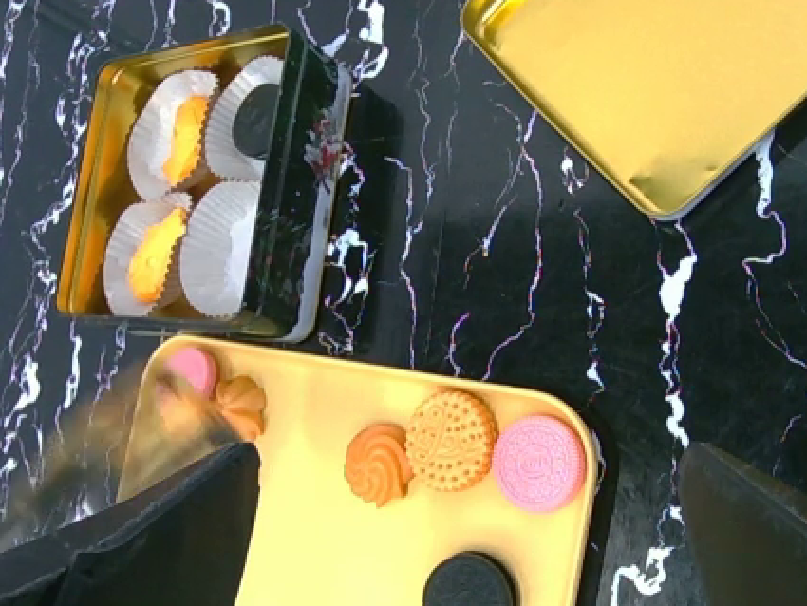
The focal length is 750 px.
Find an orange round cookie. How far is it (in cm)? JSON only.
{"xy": [452, 430], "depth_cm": 35.7}
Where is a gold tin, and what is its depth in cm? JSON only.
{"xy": [663, 27], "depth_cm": 35.1}
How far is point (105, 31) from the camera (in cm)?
57.8
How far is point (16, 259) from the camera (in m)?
0.589
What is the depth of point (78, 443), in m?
0.516
